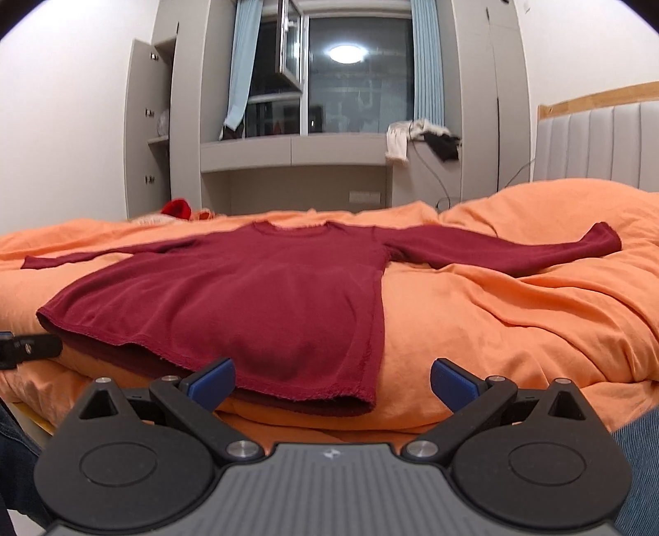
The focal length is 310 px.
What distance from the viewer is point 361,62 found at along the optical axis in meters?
2.257

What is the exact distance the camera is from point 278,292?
26.4 cm

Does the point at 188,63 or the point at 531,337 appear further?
the point at 188,63

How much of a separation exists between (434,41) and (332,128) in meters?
1.249

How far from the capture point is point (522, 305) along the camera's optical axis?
0.264 m

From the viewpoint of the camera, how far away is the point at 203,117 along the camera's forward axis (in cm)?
183.9

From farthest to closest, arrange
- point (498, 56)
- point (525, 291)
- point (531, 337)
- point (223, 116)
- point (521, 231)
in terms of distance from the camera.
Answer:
point (223, 116) → point (498, 56) → point (521, 231) → point (525, 291) → point (531, 337)

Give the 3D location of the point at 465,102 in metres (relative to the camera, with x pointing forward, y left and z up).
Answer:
(1.623, -0.874, 1.250)

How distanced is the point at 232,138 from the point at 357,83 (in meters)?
1.284

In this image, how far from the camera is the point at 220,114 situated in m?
2.044

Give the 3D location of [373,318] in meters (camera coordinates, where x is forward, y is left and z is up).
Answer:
(0.215, -0.028, -0.021)

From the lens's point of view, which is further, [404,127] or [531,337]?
[404,127]

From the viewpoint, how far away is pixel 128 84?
1.496m

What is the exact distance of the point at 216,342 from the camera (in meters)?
0.205

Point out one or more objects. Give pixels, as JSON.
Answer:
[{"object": "padded grey headboard", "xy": [597, 144]}]

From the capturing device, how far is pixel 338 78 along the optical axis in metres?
2.323

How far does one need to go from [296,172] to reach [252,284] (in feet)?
7.515

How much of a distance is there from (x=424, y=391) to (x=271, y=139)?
6.623ft
